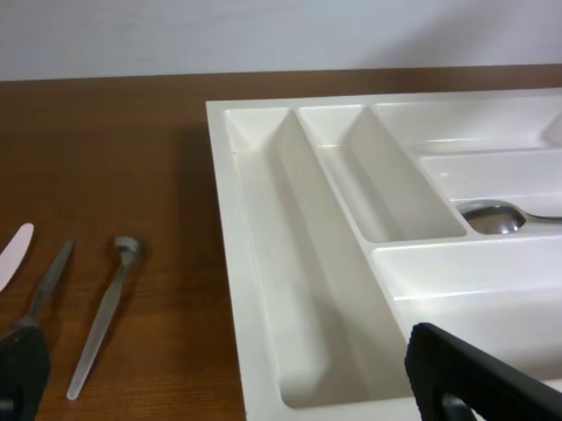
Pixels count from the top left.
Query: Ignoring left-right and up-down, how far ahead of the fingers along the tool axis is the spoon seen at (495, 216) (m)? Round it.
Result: 0.22 m
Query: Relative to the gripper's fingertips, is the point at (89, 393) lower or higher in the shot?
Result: lower
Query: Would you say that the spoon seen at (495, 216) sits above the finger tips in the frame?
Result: yes
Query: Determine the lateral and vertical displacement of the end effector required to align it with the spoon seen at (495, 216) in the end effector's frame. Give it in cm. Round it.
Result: right: 23 cm, down: 8 cm
